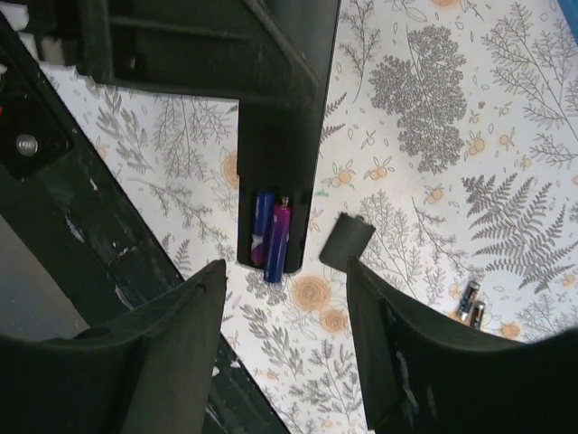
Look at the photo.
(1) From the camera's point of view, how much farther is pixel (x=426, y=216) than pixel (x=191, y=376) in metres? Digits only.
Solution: 0.259
